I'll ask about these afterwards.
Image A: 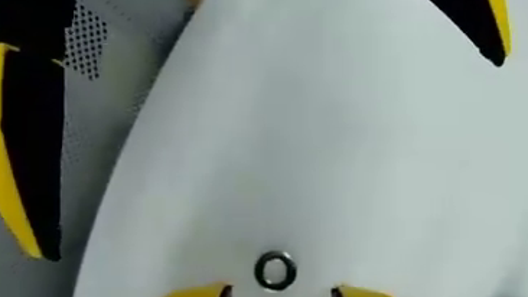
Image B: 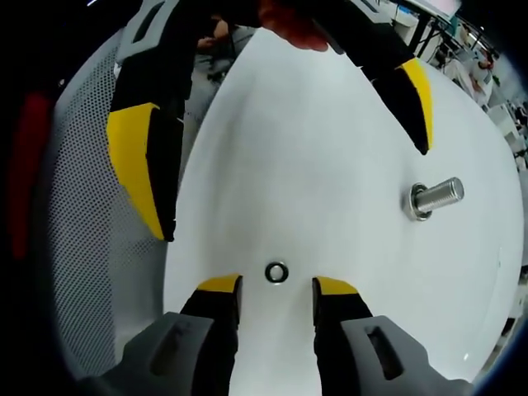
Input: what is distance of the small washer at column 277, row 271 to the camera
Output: 0.138 m
